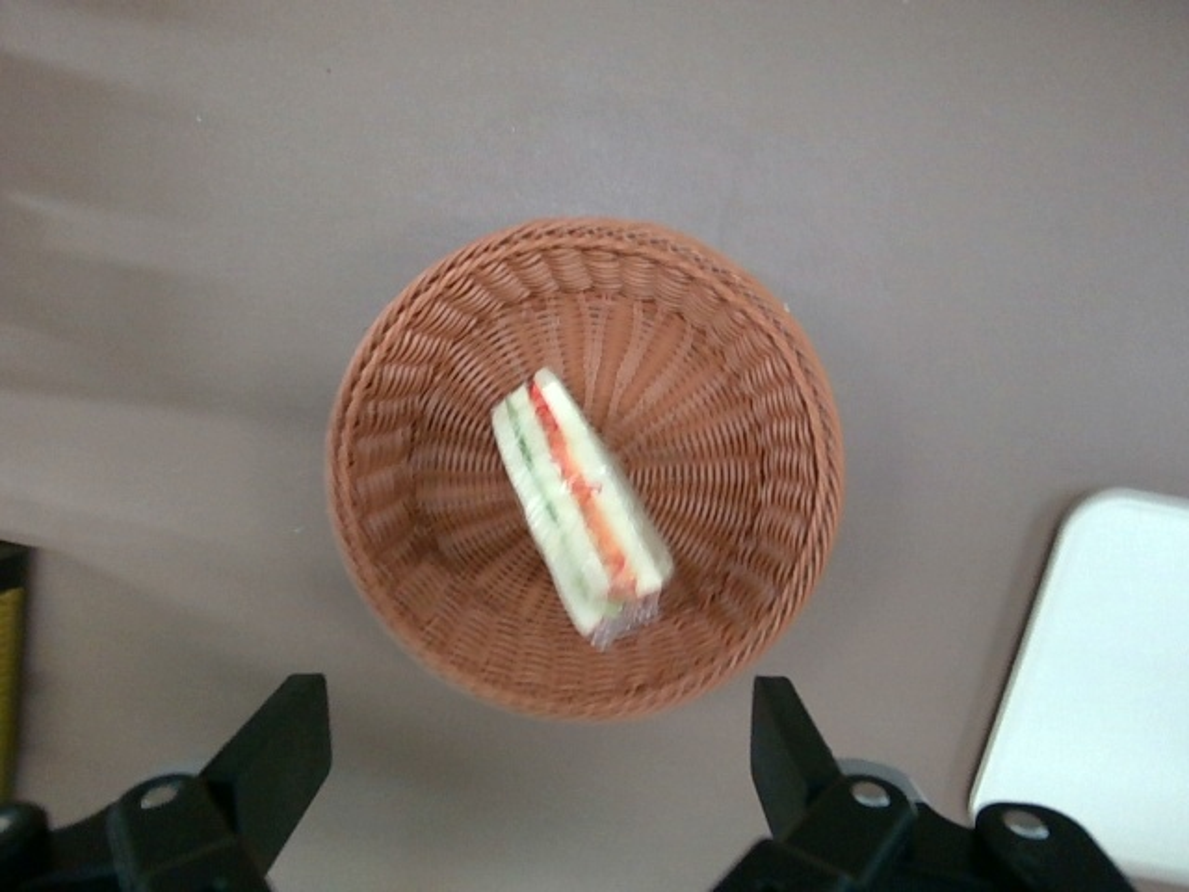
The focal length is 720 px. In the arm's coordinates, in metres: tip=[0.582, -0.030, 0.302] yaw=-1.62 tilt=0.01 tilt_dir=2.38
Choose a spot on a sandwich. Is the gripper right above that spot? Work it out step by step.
Sandwich: pixel (578, 508)
Where the gripper would land: (576, 486)
Gap right in the picture ~ 0.000 m
Gap up in the picture ~ -0.010 m
Picture right, in the arm's axes = (cos(yaw), sin(yaw)) = (cos(-1.62), sin(-1.62)) = (-0.049, -0.999)
Picture up, in the arm's axes = (-sin(yaw), cos(yaw)) = (0.999, -0.049)
Move = gap right * picture right + gap up * picture up = 0.000 * (-0.049, -0.999) + (-0.010) * (0.999, -0.049) = (-0.010, 0.000) m
New position = tip + move = (0.582, -0.030) + (-0.010, 0.000) = (0.572, -0.030) m
Length of the move = sqrt((-0.010)**2 + 0.000**2) = 0.010 m
Lined up (within 0.02 m)? 0.010 < 0.02, so yes
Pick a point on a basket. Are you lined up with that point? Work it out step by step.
Basket: pixel (430, 616)
Where the gripper would land: (576, 486)
Gap right in the picture ~ -0.095 m
Gap up in the picture ~ -0.094 m
Picture right, in the arm's axes = (cos(yaw), sin(yaw)) = (cos(-1.62), sin(-1.62)) = (-0.049, -0.999)
Picture up, in the arm's axes = (-sin(yaw), cos(yaw)) = (0.999, -0.049)
Move = gap right * picture right + gap up * picture up = -0.095 * (-0.049, -0.999) + (-0.094) * (0.999, -0.049) = (-0.089, 0.100) m
New position = tip + move = (0.582, -0.030) + (-0.089, 0.100) = (0.493, 0.070) m
Length of the move = sqrt((-0.089)**2 + 0.100**2) = 0.134 m
Lined up (within 0.02 m)? 0.134 >= 0.02, so no
